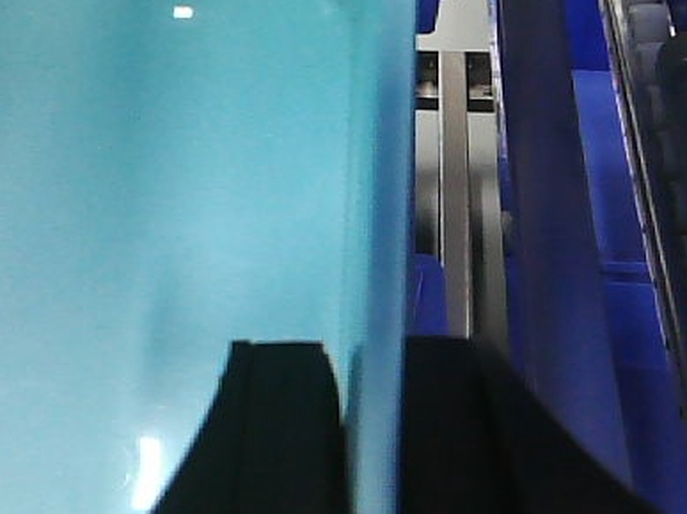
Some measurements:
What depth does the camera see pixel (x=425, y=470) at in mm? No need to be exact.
88
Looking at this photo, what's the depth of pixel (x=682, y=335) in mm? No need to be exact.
422
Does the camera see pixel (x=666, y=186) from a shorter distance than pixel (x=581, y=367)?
No
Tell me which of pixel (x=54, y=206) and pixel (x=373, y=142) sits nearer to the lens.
pixel (x=373, y=142)
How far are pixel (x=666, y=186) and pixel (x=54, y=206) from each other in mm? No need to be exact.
353
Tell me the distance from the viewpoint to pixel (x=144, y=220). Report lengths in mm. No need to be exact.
208
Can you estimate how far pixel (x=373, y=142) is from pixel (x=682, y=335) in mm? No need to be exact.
352
